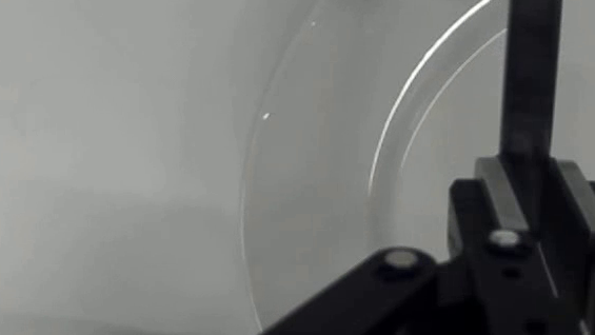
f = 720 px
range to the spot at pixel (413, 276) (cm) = 11.7
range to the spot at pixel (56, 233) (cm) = 26.3
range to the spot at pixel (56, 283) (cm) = 27.3
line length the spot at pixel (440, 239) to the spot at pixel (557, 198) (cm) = 9.6
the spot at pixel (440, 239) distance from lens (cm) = 24.1
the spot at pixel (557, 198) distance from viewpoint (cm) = 14.7
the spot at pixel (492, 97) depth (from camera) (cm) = 21.8
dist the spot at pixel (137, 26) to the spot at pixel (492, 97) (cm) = 11.2
